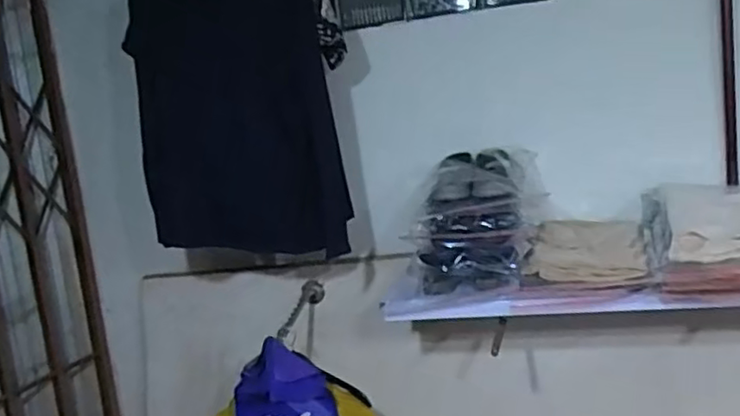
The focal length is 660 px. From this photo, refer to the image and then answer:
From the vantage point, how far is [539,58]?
1624 mm

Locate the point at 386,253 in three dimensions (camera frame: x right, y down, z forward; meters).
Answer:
(0.046, 0.122, 1.781)

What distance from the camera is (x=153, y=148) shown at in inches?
60.56

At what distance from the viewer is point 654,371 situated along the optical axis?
5.204 ft

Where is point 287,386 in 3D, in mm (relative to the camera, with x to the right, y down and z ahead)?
(-176, 386, 1449)

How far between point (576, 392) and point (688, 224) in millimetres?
546

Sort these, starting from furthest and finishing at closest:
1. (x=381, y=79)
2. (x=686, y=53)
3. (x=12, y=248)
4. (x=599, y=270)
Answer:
(x=12, y=248) → (x=381, y=79) → (x=686, y=53) → (x=599, y=270)

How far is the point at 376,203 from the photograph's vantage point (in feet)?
5.808

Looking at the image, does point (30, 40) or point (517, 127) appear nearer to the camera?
point (517, 127)

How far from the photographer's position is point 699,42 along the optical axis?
1.472 m

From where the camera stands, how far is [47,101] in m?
2.007

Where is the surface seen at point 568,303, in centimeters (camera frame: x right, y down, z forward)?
(39.8, 19.0, 130.7)

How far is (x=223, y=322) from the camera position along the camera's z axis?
196.1 cm

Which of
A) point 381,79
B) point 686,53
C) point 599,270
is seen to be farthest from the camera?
point 381,79

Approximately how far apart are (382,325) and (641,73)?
2.990 ft

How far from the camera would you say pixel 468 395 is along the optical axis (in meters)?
1.654

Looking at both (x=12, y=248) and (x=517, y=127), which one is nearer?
(x=517, y=127)

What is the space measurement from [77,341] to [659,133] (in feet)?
5.965

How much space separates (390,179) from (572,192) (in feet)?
1.575

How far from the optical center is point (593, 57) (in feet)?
5.178

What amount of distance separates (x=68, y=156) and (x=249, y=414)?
1.036 meters

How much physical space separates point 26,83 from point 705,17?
72.80 inches

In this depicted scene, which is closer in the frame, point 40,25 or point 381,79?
point 381,79
